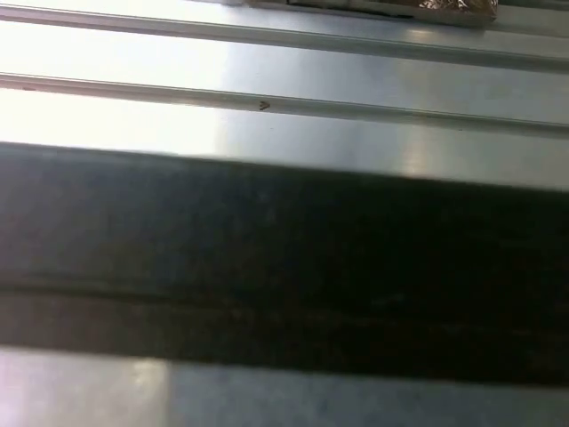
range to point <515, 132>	205 mm
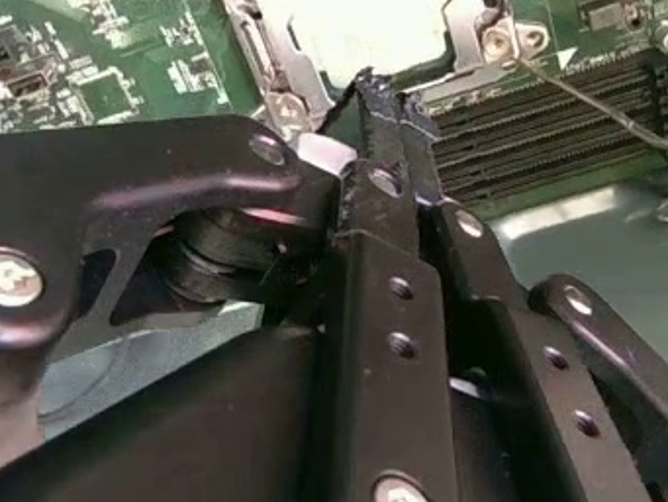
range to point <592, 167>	271 mm
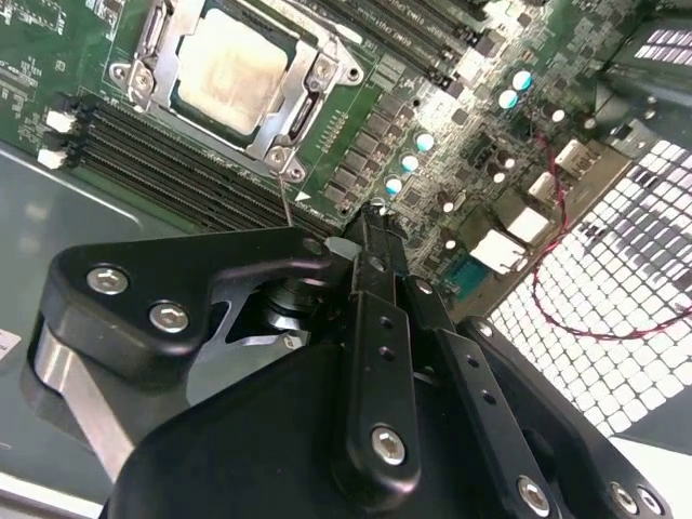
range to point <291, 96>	196 mm
